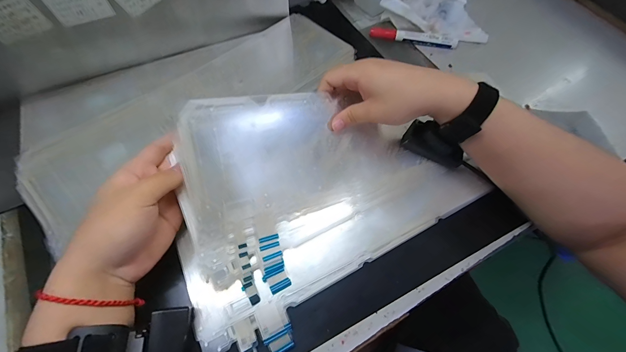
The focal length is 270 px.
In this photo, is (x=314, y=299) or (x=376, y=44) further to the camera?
(x=376, y=44)

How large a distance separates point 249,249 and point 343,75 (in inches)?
8.19

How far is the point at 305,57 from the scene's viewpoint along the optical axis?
411 mm

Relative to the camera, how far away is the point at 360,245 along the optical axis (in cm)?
29.4

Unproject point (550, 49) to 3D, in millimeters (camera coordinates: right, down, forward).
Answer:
(491, -262, 564)

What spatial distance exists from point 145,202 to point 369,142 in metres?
0.249

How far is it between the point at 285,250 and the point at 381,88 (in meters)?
0.195

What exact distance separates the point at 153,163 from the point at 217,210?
0.247ft

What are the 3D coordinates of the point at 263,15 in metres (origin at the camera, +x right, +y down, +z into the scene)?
(-0.080, -0.260, 0.440)

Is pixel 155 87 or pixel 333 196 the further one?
pixel 155 87

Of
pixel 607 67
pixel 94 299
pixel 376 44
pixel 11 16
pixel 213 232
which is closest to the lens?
pixel 94 299

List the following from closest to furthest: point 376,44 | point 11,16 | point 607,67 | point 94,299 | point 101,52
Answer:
1. point 94,299
2. point 11,16
3. point 101,52
4. point 376,44
5. point 607,67

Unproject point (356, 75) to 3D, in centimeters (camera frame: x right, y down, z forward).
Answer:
(4.6, -10.5, 28.5)

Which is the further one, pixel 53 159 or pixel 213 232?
pixel 53 159

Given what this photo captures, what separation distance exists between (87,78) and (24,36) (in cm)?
7.5

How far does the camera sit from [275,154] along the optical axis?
29.7cm

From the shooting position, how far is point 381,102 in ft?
0.939

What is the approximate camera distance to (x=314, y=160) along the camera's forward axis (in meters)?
0.316

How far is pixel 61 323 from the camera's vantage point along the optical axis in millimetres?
194

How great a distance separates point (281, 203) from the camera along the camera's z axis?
29.7 cm

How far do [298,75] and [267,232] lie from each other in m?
0.234

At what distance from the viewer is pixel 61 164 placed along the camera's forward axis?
0.317 metres

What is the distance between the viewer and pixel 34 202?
30.3cm
